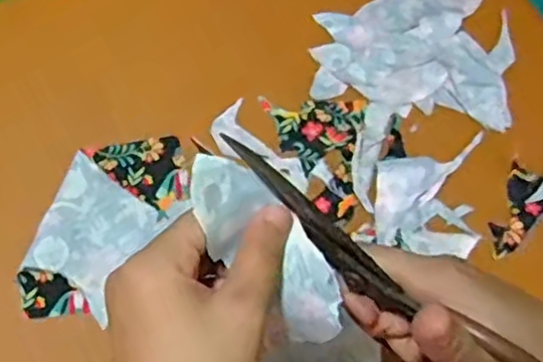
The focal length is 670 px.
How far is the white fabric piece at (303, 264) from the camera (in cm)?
28.7
